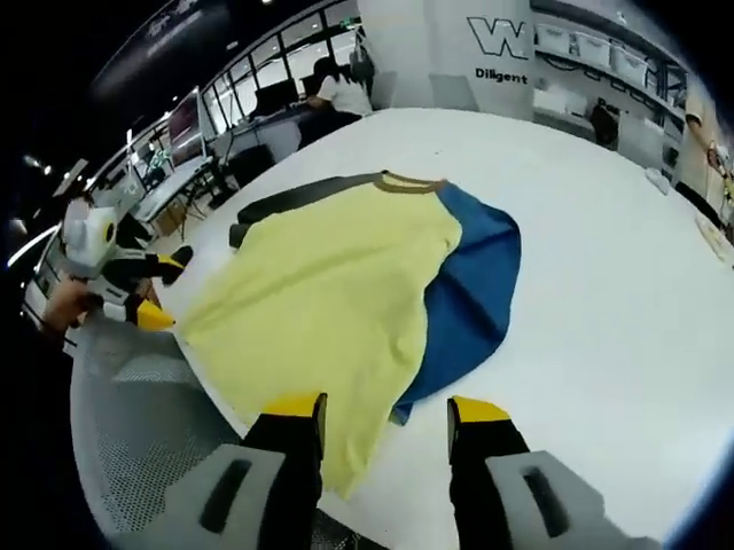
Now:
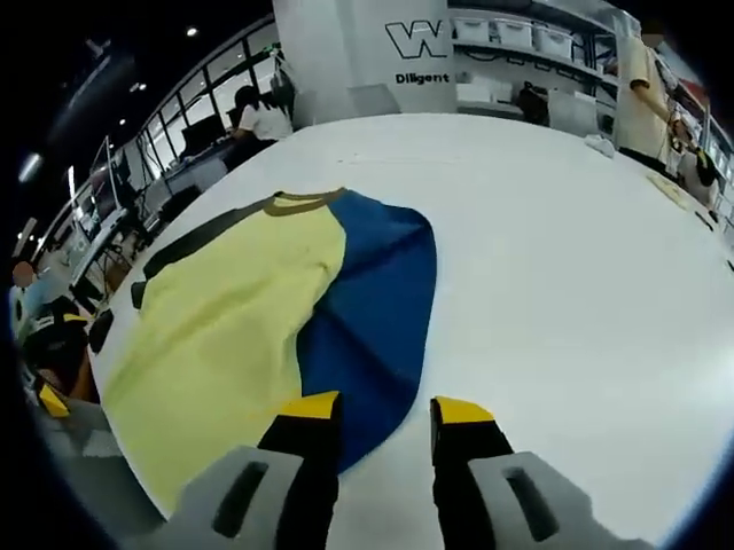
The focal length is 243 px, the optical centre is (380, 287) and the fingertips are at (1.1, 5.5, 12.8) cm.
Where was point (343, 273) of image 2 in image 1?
[449, 257]
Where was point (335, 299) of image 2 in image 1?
[441, 280]
